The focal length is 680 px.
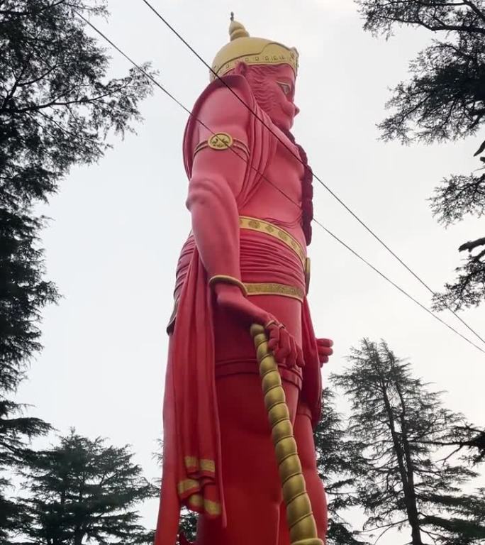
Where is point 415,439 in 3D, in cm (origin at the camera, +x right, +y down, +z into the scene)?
(361, 348, 1420)

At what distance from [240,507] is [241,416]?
0.59m

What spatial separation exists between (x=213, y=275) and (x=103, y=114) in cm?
297

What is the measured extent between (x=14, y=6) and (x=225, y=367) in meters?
4.10

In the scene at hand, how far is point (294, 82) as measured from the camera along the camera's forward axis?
6703 mm

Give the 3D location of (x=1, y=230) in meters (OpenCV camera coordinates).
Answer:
(-2.52, -0.44, 7.11)

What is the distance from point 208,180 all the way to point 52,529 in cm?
1453

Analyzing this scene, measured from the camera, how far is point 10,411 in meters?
13.6

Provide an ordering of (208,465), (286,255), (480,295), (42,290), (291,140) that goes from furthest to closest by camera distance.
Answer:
(42,290) → (480,295) → (291,140) → (286,255) → (208,465)

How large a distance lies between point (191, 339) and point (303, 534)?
5.42ft

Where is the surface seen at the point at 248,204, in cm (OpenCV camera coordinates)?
(5, -55, 555)

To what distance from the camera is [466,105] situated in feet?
25.6

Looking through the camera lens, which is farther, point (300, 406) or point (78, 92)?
point (78, 92)

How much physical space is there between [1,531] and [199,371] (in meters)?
9.52

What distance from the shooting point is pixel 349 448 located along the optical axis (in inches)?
558

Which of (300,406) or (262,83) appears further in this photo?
(262,83)

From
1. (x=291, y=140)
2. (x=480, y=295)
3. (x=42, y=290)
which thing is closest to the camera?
(x=291, y=140)

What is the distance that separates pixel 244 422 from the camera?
4.61 m

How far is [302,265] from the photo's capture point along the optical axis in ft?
18.1

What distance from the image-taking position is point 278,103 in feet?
21.2

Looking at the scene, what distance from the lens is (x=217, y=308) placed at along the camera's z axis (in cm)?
496

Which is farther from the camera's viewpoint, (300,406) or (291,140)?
(291,140)

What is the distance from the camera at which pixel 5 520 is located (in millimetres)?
11516
